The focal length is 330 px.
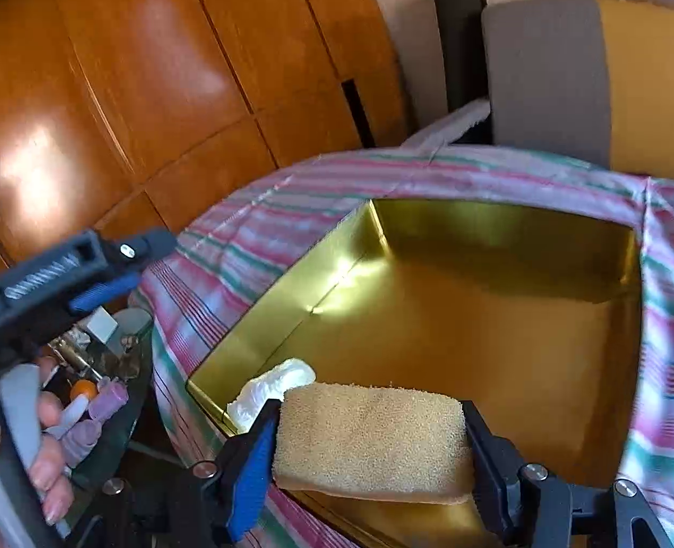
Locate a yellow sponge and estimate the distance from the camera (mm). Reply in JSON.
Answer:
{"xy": [374, 441], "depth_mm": 94}

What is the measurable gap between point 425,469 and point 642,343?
13.8 cm

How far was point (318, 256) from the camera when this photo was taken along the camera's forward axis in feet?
1.057

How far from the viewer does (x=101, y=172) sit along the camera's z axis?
0.640m

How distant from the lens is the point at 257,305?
0.279 meters

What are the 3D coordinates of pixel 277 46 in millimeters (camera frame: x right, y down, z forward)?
(-204, -738, 868)

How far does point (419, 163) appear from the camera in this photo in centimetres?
52.6

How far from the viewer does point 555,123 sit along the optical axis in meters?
0.710

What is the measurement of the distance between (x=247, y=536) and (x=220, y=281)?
34.6 cm

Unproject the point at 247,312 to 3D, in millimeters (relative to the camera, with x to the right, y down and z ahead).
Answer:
(-76, 31, 272)

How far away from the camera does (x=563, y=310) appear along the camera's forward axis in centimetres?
21.1

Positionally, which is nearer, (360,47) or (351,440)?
(351,440)

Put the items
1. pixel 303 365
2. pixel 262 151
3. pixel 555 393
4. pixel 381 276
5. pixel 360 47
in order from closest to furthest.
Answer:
pixel 555 393 → pixel 303 365 → pixel 381 276 → pixel 262 151 → pixel 360 47

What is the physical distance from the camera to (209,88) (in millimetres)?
779

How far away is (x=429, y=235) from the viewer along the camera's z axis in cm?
33.9

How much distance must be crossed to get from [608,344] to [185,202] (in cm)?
92.4

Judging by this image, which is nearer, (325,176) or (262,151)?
(325,176)

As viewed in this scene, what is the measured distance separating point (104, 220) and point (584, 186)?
963 mm

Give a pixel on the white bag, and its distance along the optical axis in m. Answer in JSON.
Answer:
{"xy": [273, 388], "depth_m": 0.217}
